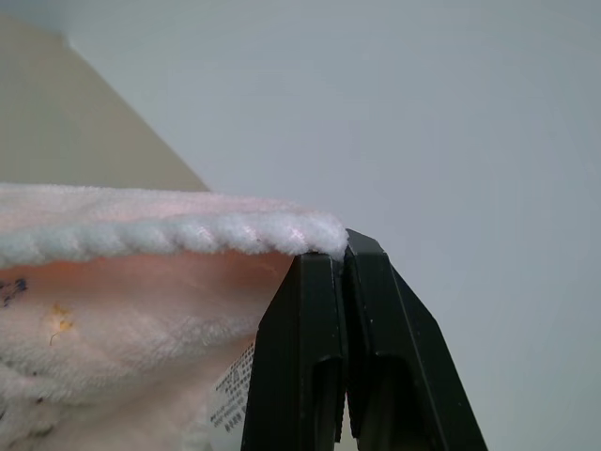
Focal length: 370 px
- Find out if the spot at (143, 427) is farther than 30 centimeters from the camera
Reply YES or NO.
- NO
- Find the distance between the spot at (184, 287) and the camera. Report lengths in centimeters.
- roughly 10.0 centimeters
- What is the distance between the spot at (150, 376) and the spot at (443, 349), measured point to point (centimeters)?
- roughly 8.8 centimeters
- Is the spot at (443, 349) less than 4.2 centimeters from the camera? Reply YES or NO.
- NO
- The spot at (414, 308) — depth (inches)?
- roughly 2.7 inches
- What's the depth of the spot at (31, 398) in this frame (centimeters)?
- roughly 11.5 centimeters
